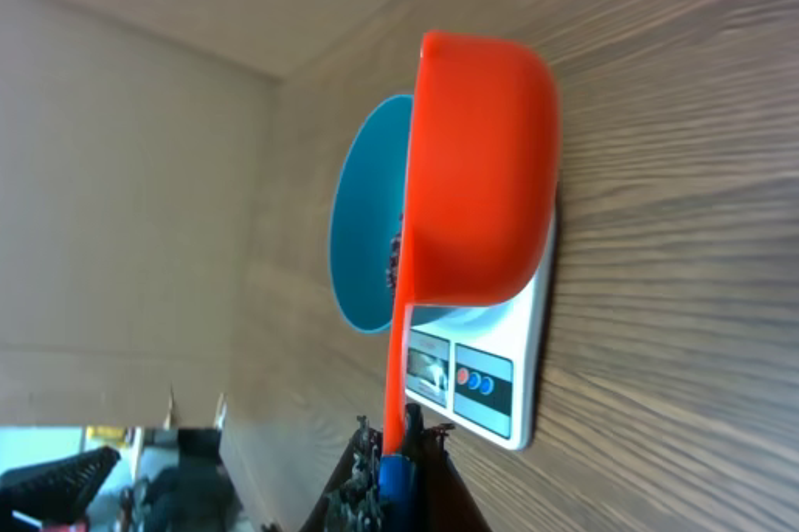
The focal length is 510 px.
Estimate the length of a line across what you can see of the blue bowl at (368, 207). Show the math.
Real size ~ 16.5 cm
Edges: (354, 328), (377, 107)
Size in the image = sqrt((377 - 354)**2 + (328 - 107)**2) = 222 px
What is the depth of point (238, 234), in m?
1.076
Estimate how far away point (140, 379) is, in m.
1.015
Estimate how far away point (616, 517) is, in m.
0.282
